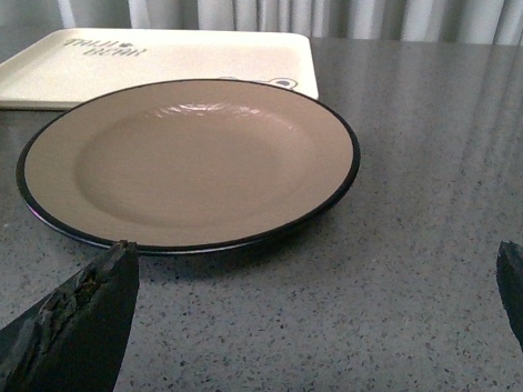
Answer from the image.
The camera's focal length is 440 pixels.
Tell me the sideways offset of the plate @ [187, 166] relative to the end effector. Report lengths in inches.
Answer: Approximately 2.9 in to the left.
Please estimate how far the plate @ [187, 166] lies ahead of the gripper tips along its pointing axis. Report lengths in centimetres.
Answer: Looks like 21.4 cm.
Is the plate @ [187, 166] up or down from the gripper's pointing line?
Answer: The gripper should go down.
